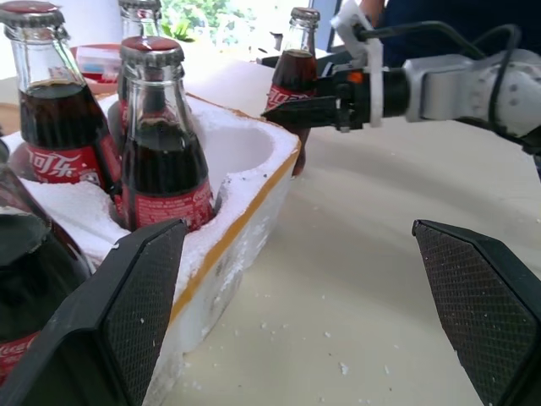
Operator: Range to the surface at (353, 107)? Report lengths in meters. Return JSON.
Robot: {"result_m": 0.313}
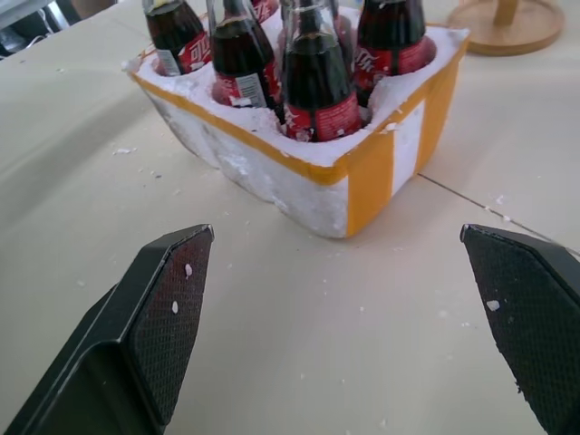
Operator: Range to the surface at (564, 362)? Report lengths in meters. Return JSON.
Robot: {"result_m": 0.063}
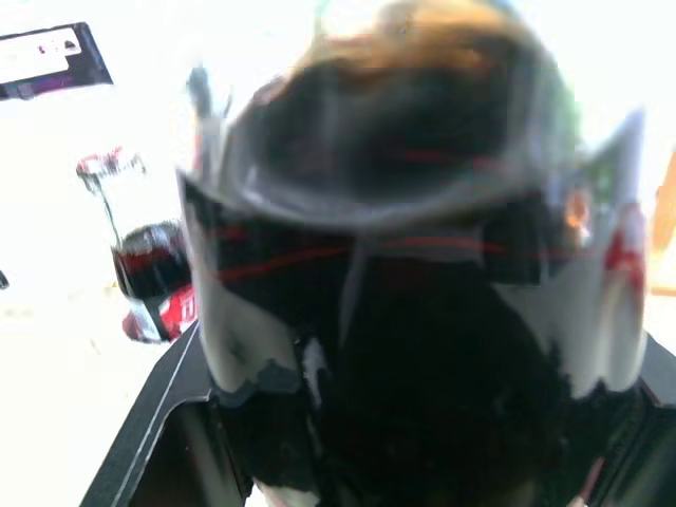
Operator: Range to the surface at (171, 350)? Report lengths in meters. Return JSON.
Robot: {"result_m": 0.071}
